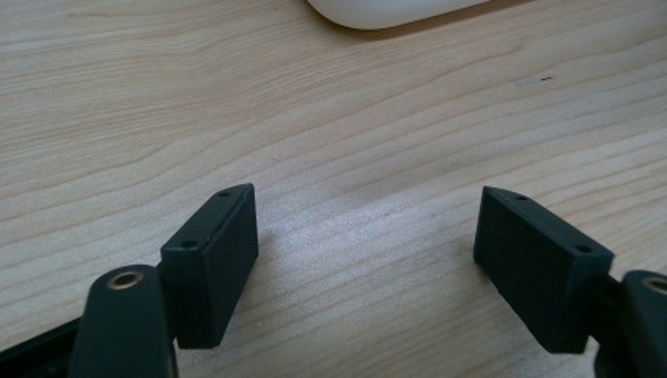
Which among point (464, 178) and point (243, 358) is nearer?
point (243, 358)

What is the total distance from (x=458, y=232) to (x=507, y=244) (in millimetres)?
33

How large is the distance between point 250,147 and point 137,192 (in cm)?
4.1

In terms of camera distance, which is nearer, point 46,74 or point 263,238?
point 263,238

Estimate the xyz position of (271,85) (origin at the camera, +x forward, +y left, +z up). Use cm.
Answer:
(14.1, 2.6, 4.3)

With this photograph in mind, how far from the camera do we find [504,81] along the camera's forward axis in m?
0.143

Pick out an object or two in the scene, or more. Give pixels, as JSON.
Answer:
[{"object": "white bin", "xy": [394, 11]}]

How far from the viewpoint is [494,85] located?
5.57 inches

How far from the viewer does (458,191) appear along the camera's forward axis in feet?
0.385

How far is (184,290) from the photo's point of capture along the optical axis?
0.064 m

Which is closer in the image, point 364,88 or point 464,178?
point 464,178

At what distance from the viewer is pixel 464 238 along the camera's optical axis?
4.30 inches

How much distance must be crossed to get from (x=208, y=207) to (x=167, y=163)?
0.179 feet

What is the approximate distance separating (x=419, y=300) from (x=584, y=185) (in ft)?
0.242

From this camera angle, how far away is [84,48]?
0.151 m

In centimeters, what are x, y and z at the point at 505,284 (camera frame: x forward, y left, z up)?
(7.9, -4.0, -2.2)

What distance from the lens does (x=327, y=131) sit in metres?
0.130

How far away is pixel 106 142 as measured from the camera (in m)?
0.127
